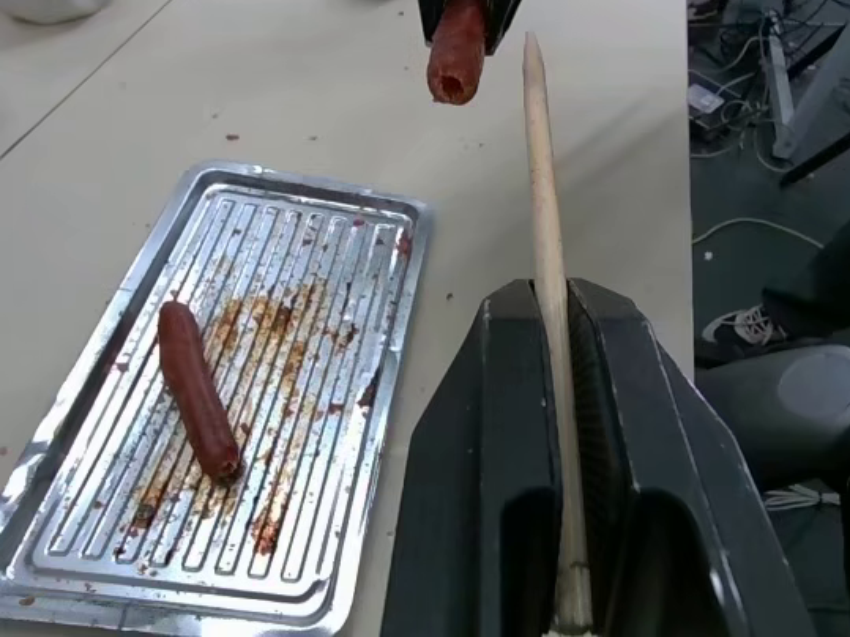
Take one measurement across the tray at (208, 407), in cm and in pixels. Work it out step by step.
Actual span ≈ 13.9 cm
Opposite edges: (68, 379), (380, 443)
Apparent span = √((380 − 68)² + (443 − 379)²) = 318 px
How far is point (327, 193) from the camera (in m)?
0.366
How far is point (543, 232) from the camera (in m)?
0.103
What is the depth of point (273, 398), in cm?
28.4
